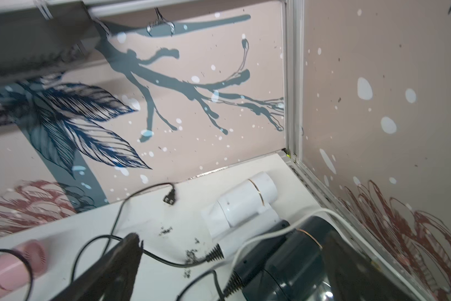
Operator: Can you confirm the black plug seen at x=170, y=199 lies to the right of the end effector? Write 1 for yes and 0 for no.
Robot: 0
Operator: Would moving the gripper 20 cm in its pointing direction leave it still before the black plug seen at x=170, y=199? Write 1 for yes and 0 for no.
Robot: 1
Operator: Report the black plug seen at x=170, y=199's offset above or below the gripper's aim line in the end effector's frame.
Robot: down 24.6 cm
